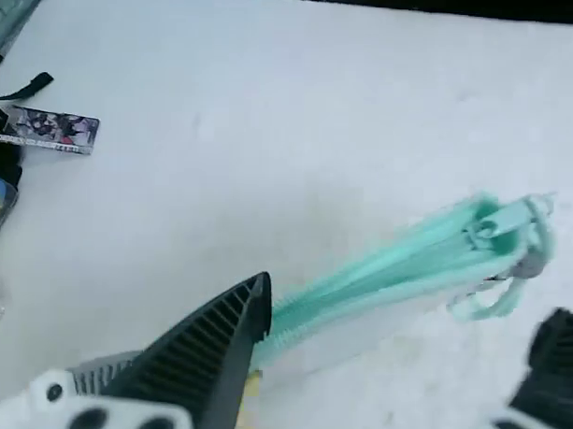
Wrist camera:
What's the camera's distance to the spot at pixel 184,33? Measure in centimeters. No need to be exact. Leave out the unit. 52
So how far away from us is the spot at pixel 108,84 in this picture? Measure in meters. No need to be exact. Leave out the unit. 0.52
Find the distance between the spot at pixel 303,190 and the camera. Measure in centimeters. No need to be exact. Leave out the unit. 39
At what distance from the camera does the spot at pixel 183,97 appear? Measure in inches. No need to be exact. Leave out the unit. 19
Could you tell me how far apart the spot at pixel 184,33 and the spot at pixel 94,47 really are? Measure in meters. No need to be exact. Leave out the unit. 0.13
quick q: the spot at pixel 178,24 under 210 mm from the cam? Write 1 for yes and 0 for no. 0
